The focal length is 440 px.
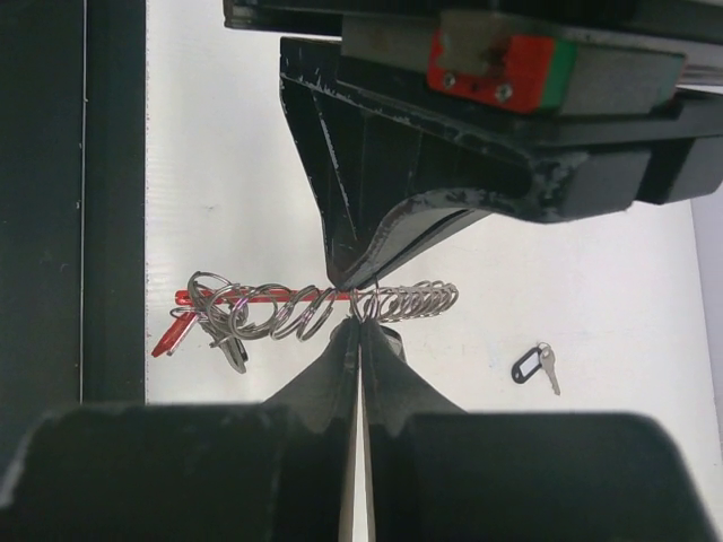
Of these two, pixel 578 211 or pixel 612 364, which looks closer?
pixel 578 211

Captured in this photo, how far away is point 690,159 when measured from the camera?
0.074 m

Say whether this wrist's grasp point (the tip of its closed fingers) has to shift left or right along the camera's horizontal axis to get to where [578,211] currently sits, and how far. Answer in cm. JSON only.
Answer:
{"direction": "right", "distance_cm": 3.3}

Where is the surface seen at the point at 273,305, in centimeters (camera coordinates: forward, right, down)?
(15.9, -3.2, 1.0)

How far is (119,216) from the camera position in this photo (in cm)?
29.8

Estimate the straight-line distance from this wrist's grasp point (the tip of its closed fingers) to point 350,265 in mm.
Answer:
21

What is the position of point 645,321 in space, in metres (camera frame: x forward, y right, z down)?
(0.541, 0.350, 0.055)

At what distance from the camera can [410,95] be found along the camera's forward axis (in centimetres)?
7.4

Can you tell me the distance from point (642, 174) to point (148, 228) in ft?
0.993

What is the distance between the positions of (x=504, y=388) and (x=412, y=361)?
0.109m

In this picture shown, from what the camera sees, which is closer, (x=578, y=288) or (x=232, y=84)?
(x=232, y=84)

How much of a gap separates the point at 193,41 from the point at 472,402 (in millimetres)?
383

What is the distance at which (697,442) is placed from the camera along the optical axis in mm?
564

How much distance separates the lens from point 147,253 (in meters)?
0.300

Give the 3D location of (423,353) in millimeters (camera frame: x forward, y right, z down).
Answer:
(391, 53, 68)

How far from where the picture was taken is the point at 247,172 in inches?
13.26

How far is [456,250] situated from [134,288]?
275 mm

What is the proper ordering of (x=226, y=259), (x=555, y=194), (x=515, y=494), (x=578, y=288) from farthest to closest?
(x=578, y=288) > (x=226, y=259) > (x=555, y=194) > (x=515, y=494)

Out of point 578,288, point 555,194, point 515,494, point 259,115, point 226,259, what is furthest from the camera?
point 578,288

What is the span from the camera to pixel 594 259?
0.509 m

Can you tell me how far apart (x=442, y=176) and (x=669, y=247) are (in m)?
0.632

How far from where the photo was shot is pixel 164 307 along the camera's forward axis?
0.989 ft

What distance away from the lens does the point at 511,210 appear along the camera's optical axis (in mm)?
67

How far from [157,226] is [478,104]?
0.956ft

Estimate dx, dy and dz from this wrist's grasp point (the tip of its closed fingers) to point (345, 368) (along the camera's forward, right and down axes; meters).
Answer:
(-0.051, -0.003, 0.003)

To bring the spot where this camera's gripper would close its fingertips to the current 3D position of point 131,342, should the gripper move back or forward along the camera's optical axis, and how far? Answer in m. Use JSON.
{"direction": "forward", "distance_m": 0.143}

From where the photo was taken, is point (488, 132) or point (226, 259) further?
point (226, 259)
